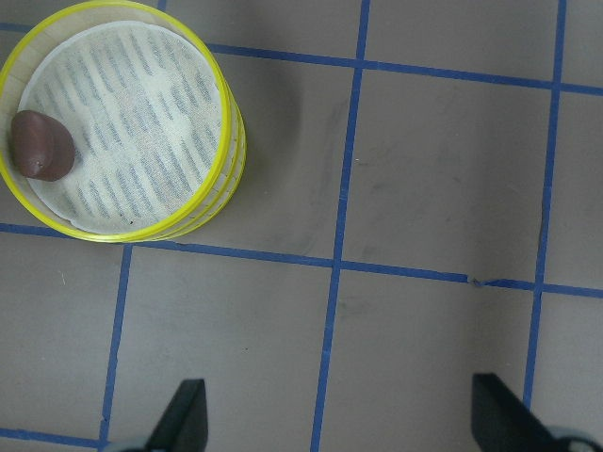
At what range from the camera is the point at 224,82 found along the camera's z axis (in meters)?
0.390

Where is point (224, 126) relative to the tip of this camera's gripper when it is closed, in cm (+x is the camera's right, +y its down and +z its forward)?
(-8.4, -14.6, 22.6)

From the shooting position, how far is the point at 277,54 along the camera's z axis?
51.4 cm

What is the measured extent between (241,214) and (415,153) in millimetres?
216

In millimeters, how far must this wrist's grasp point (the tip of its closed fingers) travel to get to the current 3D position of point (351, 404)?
376

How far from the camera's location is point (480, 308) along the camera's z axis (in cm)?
50.6

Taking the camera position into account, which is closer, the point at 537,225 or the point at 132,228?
the point at 132,228

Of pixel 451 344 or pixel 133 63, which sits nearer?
pixel 133 63

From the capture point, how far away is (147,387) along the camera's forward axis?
1.647ft

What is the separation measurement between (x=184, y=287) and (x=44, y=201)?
171 mm

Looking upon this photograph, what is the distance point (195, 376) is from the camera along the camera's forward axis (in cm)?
50.3

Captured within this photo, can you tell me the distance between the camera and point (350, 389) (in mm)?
503

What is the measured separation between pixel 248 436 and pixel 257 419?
0.87 inches

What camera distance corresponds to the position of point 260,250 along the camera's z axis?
508mm

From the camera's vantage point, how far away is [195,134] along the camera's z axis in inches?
16.66

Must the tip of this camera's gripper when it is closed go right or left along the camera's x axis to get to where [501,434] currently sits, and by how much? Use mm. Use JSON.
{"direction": "right", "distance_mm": 44}

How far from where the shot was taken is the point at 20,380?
50.2 cm

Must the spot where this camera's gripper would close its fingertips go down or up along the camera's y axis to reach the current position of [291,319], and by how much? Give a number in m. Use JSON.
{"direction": "down", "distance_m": 0.052}

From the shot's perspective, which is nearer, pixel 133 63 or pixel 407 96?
pixel 133 63

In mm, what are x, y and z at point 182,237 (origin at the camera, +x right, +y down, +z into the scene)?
(-145, 17, 507)

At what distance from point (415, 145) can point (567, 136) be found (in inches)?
7.12

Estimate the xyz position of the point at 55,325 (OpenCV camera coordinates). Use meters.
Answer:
(-0.293, 0.119, 0.504)

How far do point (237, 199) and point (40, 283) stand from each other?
0.822 ft

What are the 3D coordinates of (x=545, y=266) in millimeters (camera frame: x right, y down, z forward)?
(279, 51, 507)

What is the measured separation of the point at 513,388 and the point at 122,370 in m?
0.454
